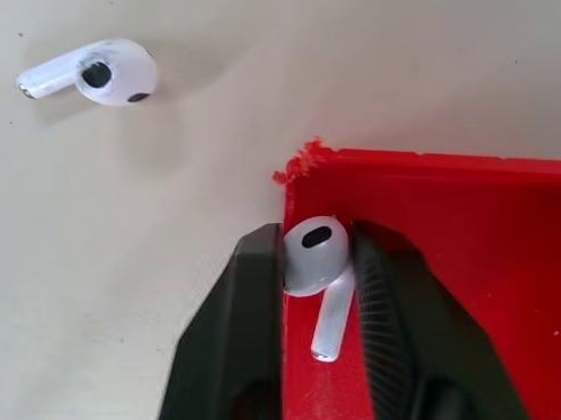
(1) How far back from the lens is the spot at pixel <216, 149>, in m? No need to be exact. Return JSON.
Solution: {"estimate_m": 0.12}
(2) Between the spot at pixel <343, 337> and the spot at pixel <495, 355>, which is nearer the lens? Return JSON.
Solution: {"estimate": "spot at pixel <495, 355>"}
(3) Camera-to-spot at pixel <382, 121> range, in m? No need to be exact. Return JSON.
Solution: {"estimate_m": 0.12}
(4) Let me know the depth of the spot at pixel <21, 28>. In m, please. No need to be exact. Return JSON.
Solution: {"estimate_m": 0.12}
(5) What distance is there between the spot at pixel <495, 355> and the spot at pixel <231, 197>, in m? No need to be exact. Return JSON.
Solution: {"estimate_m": 0.08}
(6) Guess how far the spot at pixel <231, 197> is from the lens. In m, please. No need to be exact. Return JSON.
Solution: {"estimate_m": 0.12}
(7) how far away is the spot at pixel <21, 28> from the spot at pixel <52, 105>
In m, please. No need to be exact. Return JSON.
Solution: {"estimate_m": 0.02}
